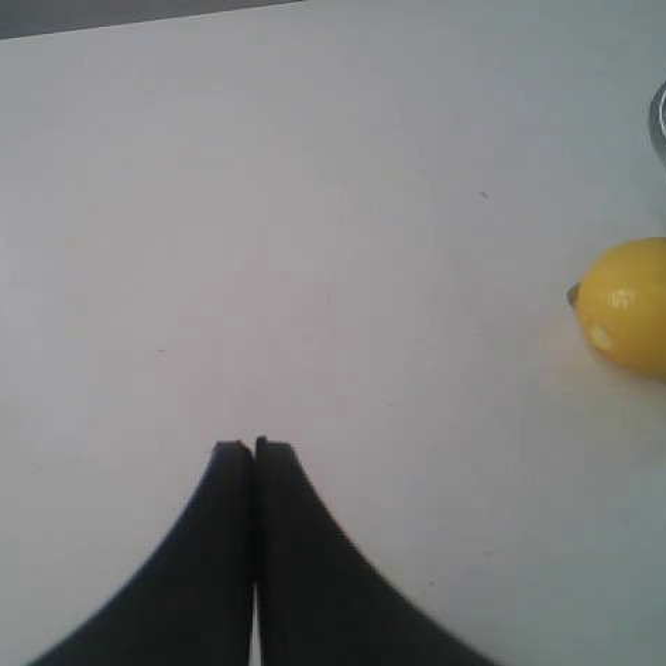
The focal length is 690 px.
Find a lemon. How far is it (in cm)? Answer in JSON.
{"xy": [632, 302], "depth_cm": 26.3}
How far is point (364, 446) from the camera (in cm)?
27.5
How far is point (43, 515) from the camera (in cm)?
26.8
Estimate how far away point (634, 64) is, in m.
0.491
